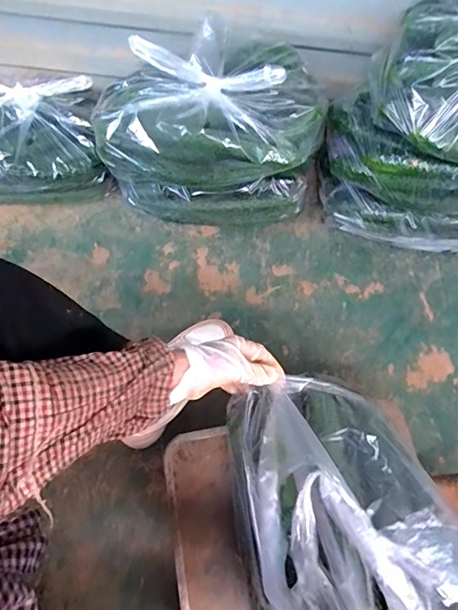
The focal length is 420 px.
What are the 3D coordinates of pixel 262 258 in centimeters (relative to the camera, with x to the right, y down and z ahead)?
(6.9, -9.5, 85.5)

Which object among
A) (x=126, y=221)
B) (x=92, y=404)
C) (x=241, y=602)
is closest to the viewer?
(x=92, y=404)

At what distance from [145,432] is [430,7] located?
0.72m

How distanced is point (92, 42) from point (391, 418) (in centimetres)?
100.2

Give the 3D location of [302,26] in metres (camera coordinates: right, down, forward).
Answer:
(0.139, -0.527, 0.798)

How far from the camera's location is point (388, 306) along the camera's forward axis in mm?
815

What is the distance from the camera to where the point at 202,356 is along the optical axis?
0.42 m

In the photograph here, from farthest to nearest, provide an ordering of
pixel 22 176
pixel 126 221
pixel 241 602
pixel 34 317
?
pixel 126 221
pixel 22 176
pixel 241 602
pixel 34 317

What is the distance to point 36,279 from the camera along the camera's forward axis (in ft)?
1.29

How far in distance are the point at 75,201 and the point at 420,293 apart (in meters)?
0.74

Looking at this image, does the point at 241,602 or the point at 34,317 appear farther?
the point at 241,602

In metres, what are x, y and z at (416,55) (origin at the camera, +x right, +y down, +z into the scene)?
(0.254, -0.339, 0.573)

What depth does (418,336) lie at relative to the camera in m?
0.79

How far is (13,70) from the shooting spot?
3.277 ft

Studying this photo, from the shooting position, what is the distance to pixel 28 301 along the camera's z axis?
38.8cm

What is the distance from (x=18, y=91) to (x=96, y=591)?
920 millimetres

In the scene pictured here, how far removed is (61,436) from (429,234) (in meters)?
0.70

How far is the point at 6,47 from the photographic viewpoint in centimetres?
101.5

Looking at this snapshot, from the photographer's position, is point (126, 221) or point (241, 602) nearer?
point (241, 602)

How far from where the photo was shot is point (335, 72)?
2.727 ft

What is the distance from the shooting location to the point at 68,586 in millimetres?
620

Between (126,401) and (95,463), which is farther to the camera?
(95,463)

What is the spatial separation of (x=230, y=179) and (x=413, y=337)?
17.60 inches
